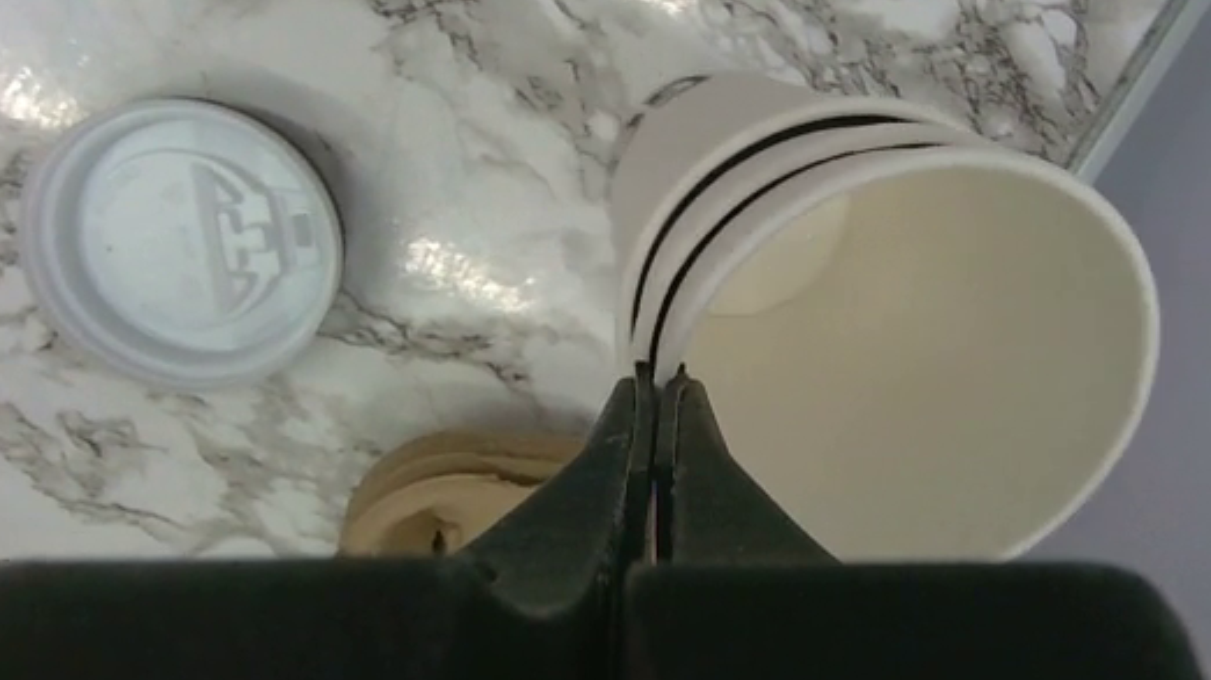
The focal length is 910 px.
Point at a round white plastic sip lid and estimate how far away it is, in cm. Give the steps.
Location: (177, 223)
Opposite edges: (116, 367), (240, 118)
Span in the image = √((240 − 116)² + (367 − 118)²) = 278 px
True span ≈ 9.0 cm
Distance from the camera = focal length × true span / span in the image = 910 × 9.0 / 278 = 29.5 cm
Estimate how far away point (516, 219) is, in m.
0.328
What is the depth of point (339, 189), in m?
0.311
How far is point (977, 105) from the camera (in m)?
0.351
